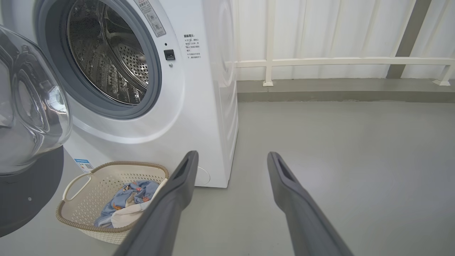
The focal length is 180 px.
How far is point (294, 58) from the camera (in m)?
1.137
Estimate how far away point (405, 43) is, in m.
0.966
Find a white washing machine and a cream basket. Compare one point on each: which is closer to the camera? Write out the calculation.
White washing machine: at (157, 60), depth ~ 39.3 cm
Cream basket: at (79, 209), depth ~ 49.8 cm
Compare the depths: 39.3 < 49.8
Closer: white washing machine
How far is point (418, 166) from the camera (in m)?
0.599
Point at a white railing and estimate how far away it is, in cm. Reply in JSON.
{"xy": [269, 62], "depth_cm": 111.8}
